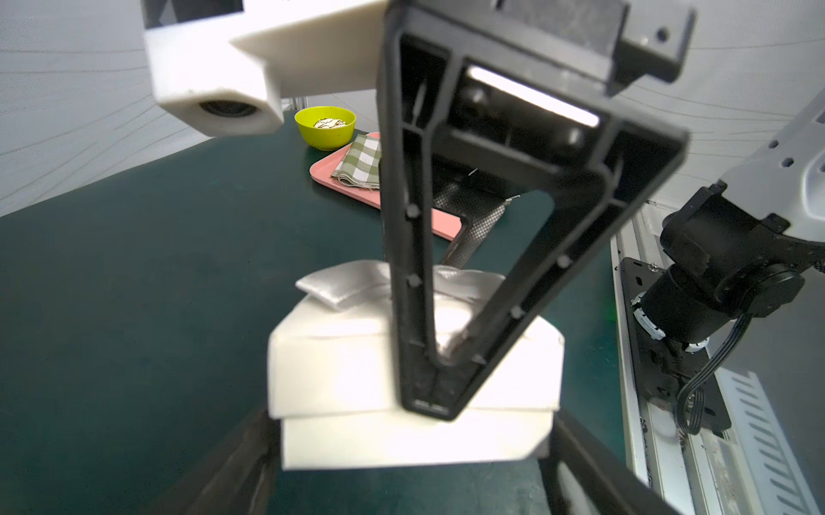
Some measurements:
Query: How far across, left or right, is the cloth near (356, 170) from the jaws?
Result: left: 87 mm
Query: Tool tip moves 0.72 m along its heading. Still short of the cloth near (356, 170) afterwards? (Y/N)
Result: N
